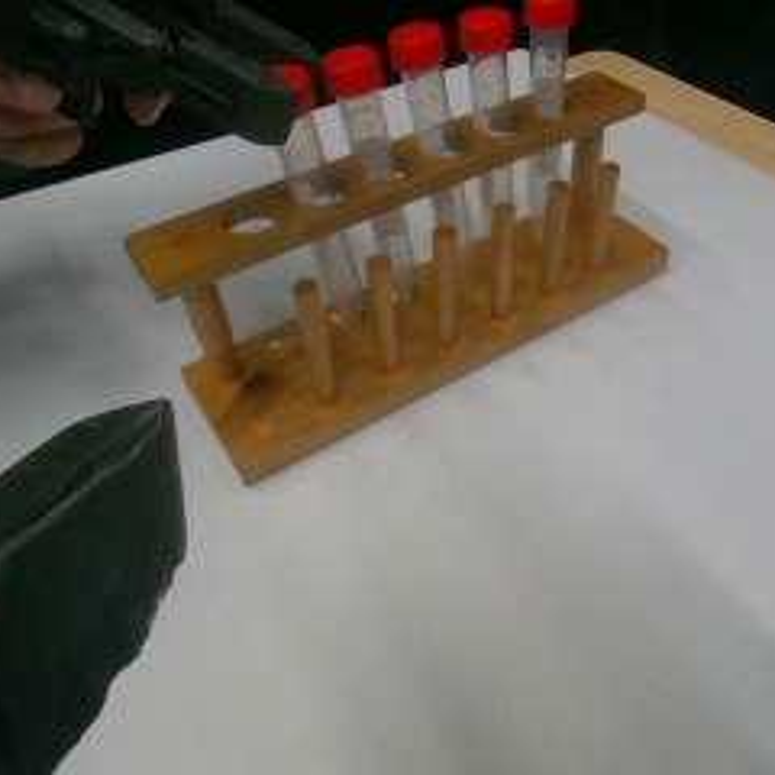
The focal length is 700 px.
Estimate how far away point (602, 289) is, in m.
0.347
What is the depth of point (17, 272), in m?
0.391
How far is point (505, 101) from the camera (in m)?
0.303
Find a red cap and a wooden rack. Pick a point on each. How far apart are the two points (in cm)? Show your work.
Red cap: pixel (492, 37), depth: about 27.6 cm
Wooden rack: pixel (292, 385), depth: about 30.2 cm
Difference across the image: about 16.1 cm
Depth difference = 30.2 - 27.6 = 2.6 cm
Straight-line distance = sqrt(difference across the image^2 + depth difference^2) = sqrt(16.1^2 + 2.6^2) = 16.3 cm
